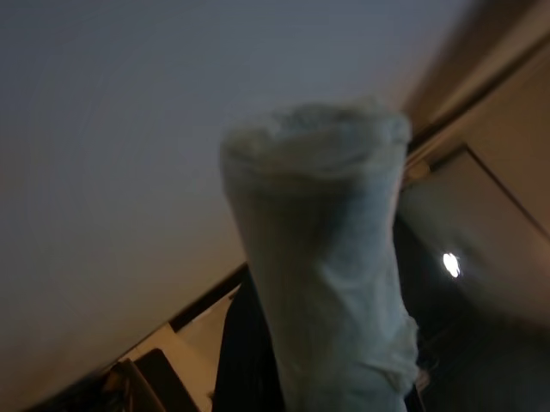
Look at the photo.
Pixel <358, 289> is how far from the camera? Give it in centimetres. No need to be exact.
6 cm.
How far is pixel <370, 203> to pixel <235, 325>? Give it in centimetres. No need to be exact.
4 cm.
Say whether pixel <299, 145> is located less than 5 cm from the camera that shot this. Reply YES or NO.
NO.
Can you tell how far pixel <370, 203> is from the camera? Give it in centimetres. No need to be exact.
6 cm.
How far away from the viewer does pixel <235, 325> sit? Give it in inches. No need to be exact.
3 in.
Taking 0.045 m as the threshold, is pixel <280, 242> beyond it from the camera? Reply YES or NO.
YES.
